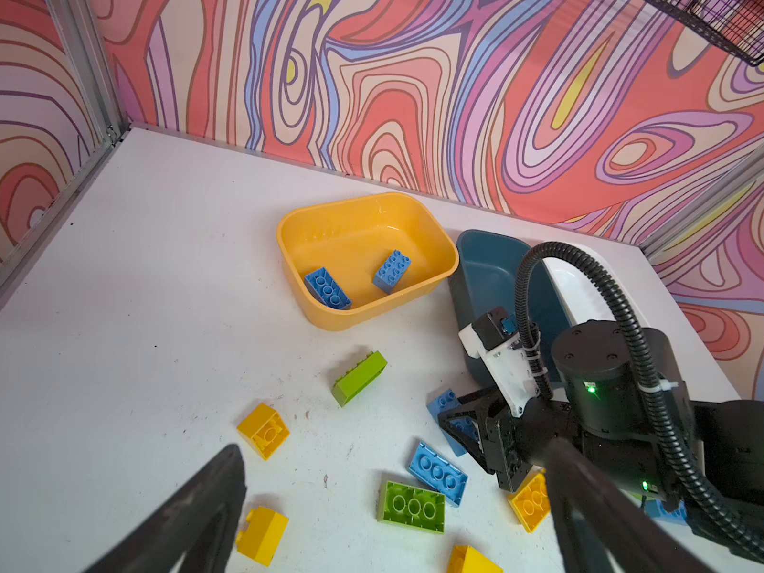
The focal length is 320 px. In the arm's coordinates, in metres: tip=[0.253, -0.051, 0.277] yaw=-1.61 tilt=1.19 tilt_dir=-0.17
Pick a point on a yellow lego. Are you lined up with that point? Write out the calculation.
Yellow lego: at (259, 540)
Where the gripper would land if lowered straight down: (292, 538)
Gap right in the image ~ -0.028 m
Gap up in the image ~ -0.003 m
Image right, in the arm's axes = (cos(yaw), sin(yaw)) = (cos(-1.61), sin(-1.61)) = (-0.039, -0.999)
Image up, in the arm's axes = (-sin(yaw), cos(yaw)) = (0.999, -0.039)
Move = gap right * image right + gap up * image up = -0.028 * (-0.039, -0.999) + (-0.003) * (0.999, -0.039) = (-0.002, 0.028) m
Goal = tip + move = (0.253, -0.051) + (-0.002, 0.028) = (0.251, -0.023) m
Distance to move = sqrt((-0.002)**2 + 0.028**2) = 0.028 m
Lined up (within 0.02 m)? 0.028 >= 0.02, so no
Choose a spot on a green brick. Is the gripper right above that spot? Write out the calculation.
Green brick: at (408, 506)
Where the gripper would land if lowered straight down: (292, 538)
Gap right in the image ~ 0.107 m
Gap up in the image ~ 0.024 m
Image right, in the arm's axes = (cos(yaw), sin(yaw)) = (cos(-1.61), sin(-1.61)) = (-0.039, -0.999)
Image up, in the arm's axes = (-sin(yaw), cos(yaw)) = (0.999, -0.039)
Move = gap right * image right + gap up * image up = 0.107 * (-0.039, -0.999) + 0.024 * (0.999, -0.039) = (0.020, -0.108) m
Goal = tip + move = (0.253, -0.051) + (0.020, -0.108) = (0.273, -0.159) m
Distance to move = sqrt(0.020**2 + (-0.108)**2) = 0.110 m
Lined up (within 0.02 m)? 0.110 >= 0.02, so no
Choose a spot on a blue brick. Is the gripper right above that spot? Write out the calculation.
Blue brick: at (431, 468)
Where the gripper would land if lowered straight down: (292, 538)
Gap right in the image ~ 0.139 m
Gap up in the image ~ 0.058 m
Image right, in the arm's axes = (cos(yaw), sin(yaw)) = (cos(-1.61), sin(-1.61)) = (-0.039, -0.999)
Image up, in the arm's axes = (-sin(yaw), cos(yaw)) = (0.999, -0.039)
Move = gap right * image right + gap up * image up = 0.139 * (-0.039, -0.999) + 0.058 * (0.999, -0.039) = (0.053, -0.141) m
Goal = tip + move = (0.253, -0.051) + (0.053, -0.141) = (0.306, -0.192) m
Distance to move = sqrt(0.053**2 + (-0.141)**2) = 0.151 m
Lined up (within 0.02 m)? 0.151 >= 0.02, so no
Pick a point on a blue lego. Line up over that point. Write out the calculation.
Blue lego: at (389, 273)
Where the gripper would land if lowered straight down: (292, 538)
Gap right in the image ~ 0.084 m
Gap up in the image ~ 0.294 m
Image right, in the arm's axes = (cos(yaw), sin(yaw)) = (cos(-1.61), sin(-1.61)) = (-0.039, -0.999)
Image up, in the arm's axes = (-sin(yaw), cos(yaw)) = (0.999, -0.039)
Move = gap right * image right + gap up * image up = 0.084 * (-0.039, -0.999) + 0.294 * (0.999, -0.039) = (0.290, -0.095) m
Goal = tip + move = (0.253, -0.051) + (0.290, -0.095) = (0.543, -0.146) m
Distance to move = sqrt(0.290**2 + (-0.095)**2) = 0.305 m
Lined up to begin with (within 0.02 m)? 0.305 >= 0.02, so no
